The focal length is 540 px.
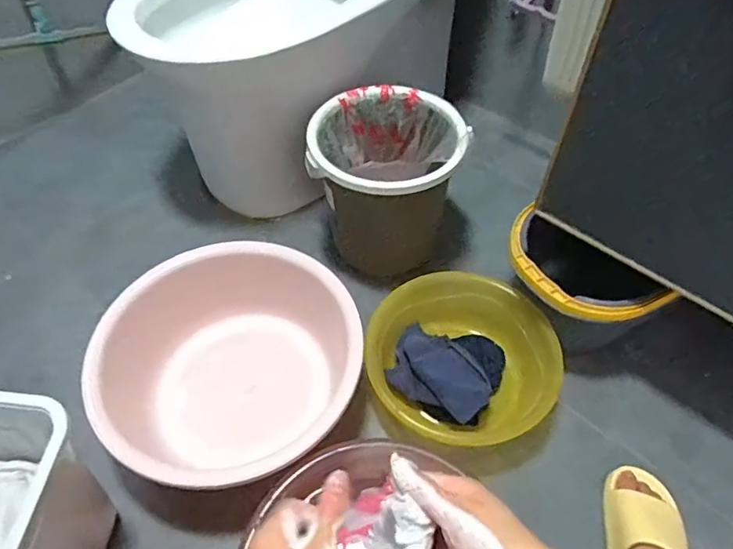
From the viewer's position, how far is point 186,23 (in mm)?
890

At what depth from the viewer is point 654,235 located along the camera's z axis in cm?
71.0

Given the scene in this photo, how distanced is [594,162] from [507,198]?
1.583 feet

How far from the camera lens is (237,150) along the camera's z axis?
98.6 centimetres

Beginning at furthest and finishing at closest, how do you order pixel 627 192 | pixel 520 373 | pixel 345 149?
pixel 345 149
pixel 520 373
pixel 627 192

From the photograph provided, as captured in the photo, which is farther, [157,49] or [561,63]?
[157,49]

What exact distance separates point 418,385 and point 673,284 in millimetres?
388

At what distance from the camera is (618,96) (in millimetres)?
638

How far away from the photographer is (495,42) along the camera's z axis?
3.908 ft

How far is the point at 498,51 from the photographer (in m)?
1.20

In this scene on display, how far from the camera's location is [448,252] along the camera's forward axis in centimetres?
99.9

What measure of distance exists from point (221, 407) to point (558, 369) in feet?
1.75

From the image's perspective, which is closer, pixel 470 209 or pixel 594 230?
pixel 594 230

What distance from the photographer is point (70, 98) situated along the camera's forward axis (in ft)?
4.42

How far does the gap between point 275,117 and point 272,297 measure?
339 millimetres

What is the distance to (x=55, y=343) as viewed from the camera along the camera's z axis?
0.95 meters

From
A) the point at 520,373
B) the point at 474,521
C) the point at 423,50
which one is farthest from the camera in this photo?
the point at 423,50

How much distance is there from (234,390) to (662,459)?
0.68 metres

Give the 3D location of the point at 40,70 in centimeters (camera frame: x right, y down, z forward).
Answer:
(-77.2, -48.3, 128.2)

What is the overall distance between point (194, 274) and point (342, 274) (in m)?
0.30

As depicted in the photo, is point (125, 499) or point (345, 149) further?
point (345, 149)

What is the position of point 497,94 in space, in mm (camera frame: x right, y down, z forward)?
(300, -413, 1242)

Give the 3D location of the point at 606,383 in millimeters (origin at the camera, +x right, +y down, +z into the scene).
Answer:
(392, 177, 888)
